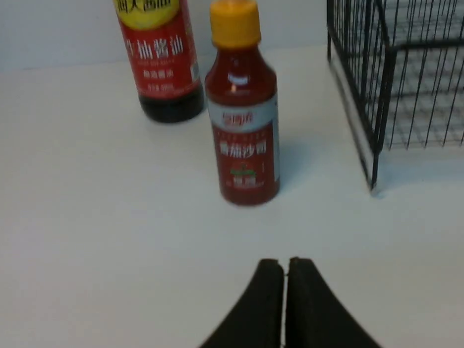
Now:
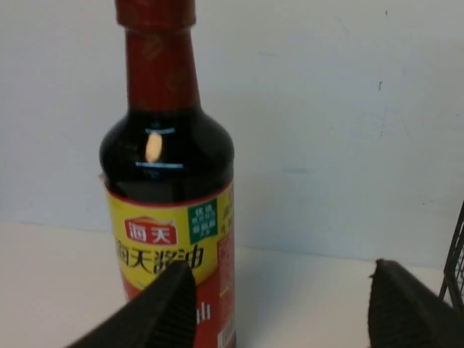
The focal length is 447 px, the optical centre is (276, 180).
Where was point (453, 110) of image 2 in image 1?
out of view
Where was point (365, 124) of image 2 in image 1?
out of view
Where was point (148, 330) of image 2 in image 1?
on the gripper
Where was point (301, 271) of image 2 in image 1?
hidden
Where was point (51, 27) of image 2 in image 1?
out of view
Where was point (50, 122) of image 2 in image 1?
out of view
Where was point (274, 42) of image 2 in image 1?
out of view
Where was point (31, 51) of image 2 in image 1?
out of view
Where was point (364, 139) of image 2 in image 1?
out of view
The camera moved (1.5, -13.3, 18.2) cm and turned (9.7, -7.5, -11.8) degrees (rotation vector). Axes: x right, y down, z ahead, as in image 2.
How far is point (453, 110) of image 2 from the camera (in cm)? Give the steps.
In image 1: out of view, so can't triangulate
Estimated depth ≈ 31.6 cm
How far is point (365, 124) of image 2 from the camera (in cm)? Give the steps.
In image 1: out of view, so can't triangulate
Estimated depth ≈ 32.9 cm
